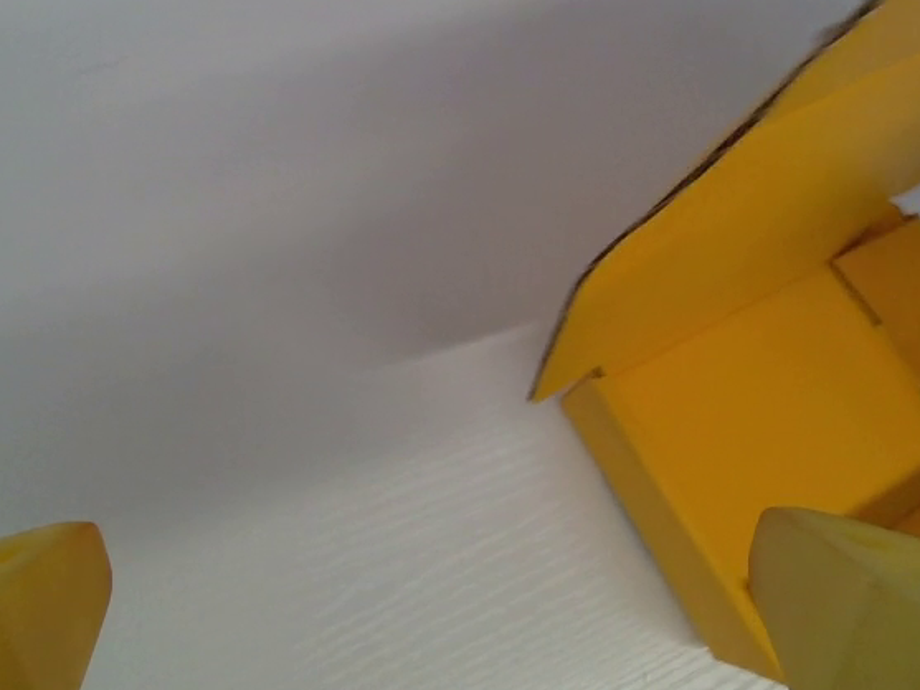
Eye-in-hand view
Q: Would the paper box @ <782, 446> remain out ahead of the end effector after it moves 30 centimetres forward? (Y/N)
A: N
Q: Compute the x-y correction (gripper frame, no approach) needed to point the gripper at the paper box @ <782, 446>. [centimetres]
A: 14.4 centimetres to the right / 8.7 centimetres down
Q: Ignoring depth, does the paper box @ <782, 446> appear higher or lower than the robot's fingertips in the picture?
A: higher
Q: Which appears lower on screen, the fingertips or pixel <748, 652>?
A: pixel <748, 652>
